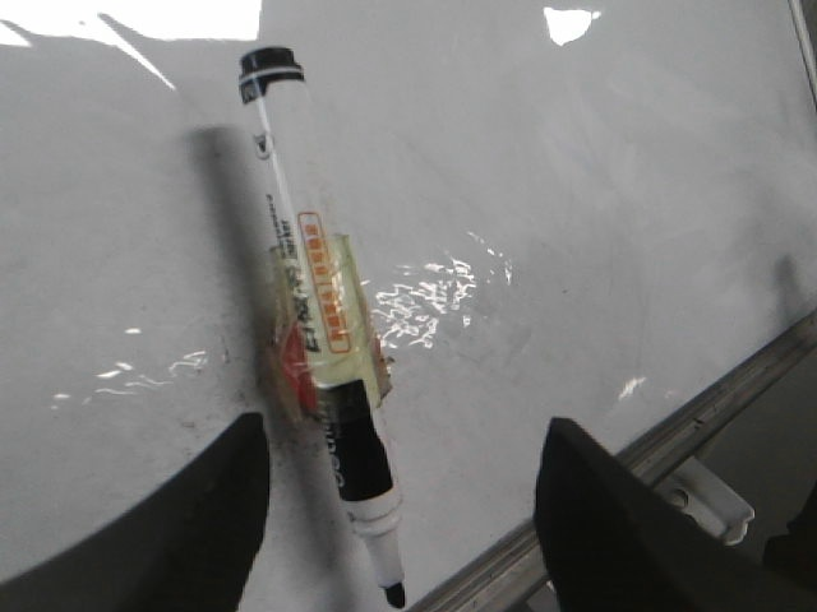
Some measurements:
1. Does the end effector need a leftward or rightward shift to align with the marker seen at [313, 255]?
Left.
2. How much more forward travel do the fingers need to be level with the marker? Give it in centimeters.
3.8 centimeters.
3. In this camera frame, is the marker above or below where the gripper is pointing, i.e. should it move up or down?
Up.
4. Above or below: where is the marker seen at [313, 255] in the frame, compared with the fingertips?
Above.
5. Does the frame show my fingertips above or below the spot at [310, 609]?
Above.
